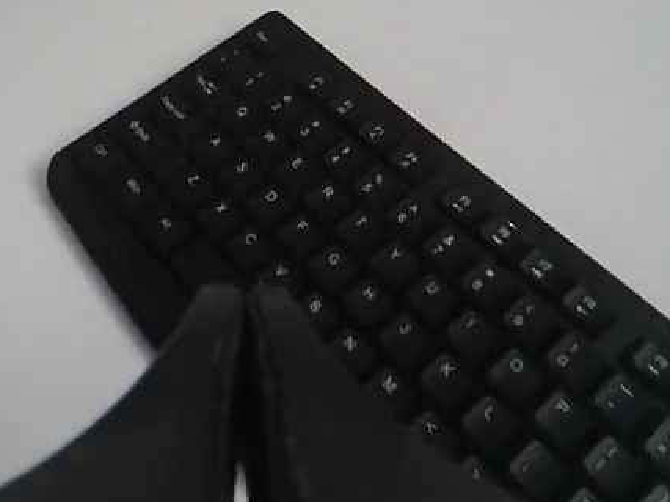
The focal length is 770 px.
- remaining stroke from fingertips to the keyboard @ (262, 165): 20.8 cm.
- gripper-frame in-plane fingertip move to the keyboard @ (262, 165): 1.4 cm to the right, 4.1 cm down.
